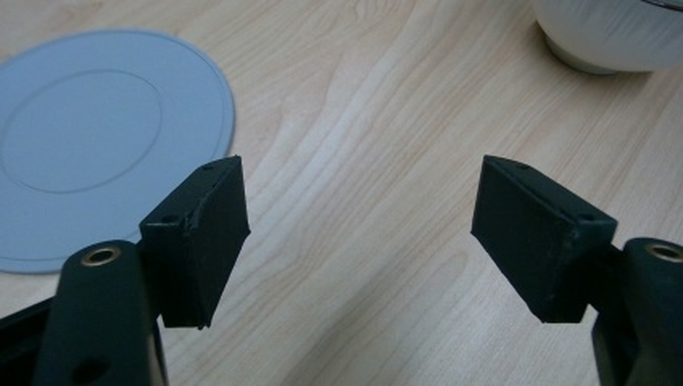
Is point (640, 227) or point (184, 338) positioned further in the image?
point (640, 227)

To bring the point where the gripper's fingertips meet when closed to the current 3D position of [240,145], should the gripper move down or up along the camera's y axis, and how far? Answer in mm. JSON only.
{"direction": "up", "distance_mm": 22}

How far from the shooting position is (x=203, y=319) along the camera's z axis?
78 mm

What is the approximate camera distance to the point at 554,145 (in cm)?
20.2

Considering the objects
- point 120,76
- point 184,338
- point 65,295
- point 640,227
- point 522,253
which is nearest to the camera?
point 65,295

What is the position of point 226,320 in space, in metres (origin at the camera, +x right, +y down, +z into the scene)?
(-0.051, 0.056, 0.154)

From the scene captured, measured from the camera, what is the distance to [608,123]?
0.21 m

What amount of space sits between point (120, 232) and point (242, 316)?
0.07m

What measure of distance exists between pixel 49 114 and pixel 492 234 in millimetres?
236

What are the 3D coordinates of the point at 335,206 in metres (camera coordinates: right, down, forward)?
(-0.003, 0.007, 0.180)

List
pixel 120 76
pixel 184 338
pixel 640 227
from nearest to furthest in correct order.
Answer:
pixel 184 338, pixel 640 227, pixel 120 76

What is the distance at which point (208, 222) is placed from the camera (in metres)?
0.08

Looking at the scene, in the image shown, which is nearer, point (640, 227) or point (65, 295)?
point (65, 295)

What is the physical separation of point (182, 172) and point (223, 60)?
0.09 metres

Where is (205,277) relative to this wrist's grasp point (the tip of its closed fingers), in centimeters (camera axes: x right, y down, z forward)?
(-3.5, 2.4, -2.9)

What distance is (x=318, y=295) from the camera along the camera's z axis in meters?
0.16

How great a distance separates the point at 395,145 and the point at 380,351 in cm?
10.7

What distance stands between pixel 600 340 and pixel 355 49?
20.9 centimetres

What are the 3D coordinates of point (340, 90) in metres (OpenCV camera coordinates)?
(-0.001, -0.063, 0.214)

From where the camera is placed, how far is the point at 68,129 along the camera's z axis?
191 millimetres

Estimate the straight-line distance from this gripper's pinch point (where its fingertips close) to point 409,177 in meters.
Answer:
0.09

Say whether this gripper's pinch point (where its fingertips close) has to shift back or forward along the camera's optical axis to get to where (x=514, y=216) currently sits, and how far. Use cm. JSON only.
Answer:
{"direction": "back", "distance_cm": 1.8}

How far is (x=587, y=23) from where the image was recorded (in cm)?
18.5

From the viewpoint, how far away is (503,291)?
0.16 meters

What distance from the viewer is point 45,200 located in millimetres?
173

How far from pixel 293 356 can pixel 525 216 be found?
4.38 inches

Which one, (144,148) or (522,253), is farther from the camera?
(144,148)
